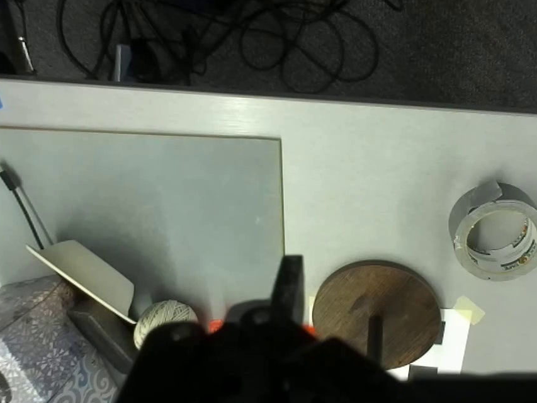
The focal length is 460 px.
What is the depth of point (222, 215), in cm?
58.1
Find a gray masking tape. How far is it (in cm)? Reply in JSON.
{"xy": [507, 262], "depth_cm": 53.3}
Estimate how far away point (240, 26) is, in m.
1.252
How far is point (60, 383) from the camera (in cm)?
58.9
